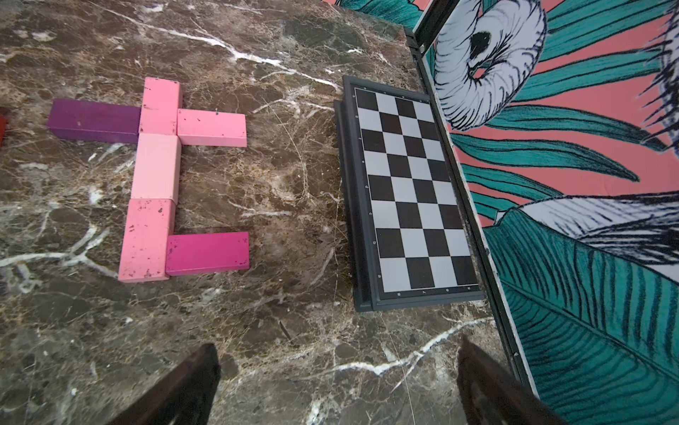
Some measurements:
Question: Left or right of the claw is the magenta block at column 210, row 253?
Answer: Left, that's it.

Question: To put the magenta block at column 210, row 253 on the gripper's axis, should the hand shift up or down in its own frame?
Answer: In gripper coordinates, the vertical direction toward the magenta block at column 210, row 253 is down.

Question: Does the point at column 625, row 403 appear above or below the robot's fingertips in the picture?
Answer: The point at column 625, row 403 appears below the robot's fingertips in the picture.

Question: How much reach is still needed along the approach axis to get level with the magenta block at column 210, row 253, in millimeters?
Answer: Close to 101 millimeters.

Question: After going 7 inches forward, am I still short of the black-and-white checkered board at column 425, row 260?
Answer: no

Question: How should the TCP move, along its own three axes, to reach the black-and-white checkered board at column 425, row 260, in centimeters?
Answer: The gripper should go 8.7 centimeters right, 5.3 centimeters down and 13.2 centimeters forward.

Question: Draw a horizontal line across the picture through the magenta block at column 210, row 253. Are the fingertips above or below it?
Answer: In the picture, the fingertips are below the magenta block at column 210, row 253.

